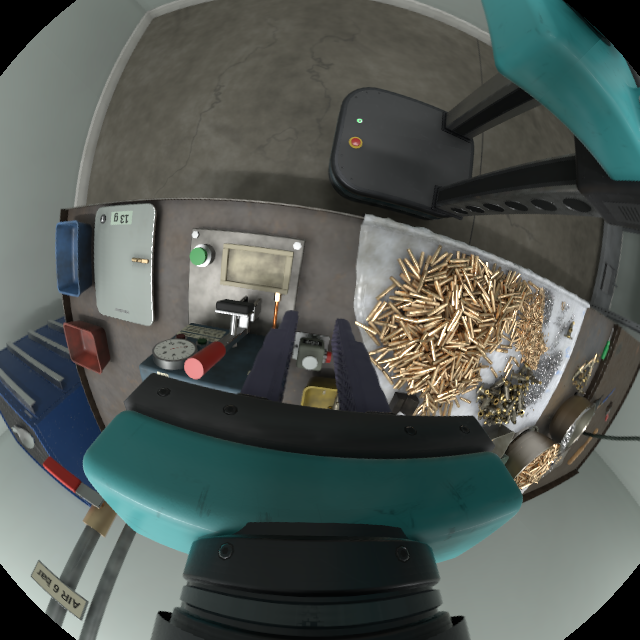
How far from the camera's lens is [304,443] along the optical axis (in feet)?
0.200

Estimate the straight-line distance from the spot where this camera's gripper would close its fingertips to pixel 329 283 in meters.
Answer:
0.171

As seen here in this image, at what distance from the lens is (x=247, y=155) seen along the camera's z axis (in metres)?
0.918

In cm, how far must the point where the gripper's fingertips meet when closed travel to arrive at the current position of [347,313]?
18.2

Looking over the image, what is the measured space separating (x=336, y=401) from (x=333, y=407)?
16 mm

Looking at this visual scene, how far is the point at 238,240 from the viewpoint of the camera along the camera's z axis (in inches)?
12.97

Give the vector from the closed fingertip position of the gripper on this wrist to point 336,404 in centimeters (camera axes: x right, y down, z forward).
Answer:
(3.3, 14.1, 19.7)

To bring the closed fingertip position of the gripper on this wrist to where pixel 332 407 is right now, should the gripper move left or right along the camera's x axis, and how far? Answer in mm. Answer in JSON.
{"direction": "right", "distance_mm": 26}

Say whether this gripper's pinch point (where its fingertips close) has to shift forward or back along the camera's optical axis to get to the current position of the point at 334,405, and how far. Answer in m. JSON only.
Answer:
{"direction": "forward", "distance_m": 0.204}

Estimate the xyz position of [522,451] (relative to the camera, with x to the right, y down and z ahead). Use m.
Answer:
(0.573, 0.372, 0.443)

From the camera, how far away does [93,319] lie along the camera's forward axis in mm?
383

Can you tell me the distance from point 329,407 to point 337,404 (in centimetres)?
2.3

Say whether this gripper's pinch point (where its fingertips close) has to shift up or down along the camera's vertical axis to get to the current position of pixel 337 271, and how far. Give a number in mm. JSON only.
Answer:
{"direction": "up", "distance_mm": 80}

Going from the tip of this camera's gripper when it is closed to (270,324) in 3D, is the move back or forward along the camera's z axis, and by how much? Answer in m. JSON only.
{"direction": "forward", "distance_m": 0.165}

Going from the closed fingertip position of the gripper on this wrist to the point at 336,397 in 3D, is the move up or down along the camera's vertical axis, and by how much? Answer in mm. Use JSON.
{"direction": "down", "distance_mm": 129}

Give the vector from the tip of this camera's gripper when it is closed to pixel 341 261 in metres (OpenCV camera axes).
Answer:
(0.036, -0.094, 0.147)

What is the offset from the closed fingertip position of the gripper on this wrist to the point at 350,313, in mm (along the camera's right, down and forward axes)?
(52, -17, 175)

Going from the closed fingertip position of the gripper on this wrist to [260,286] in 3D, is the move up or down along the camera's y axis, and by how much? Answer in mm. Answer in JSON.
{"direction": "up", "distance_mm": 55}

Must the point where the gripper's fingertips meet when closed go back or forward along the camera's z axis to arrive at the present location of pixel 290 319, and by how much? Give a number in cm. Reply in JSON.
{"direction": "back", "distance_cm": 2.7}
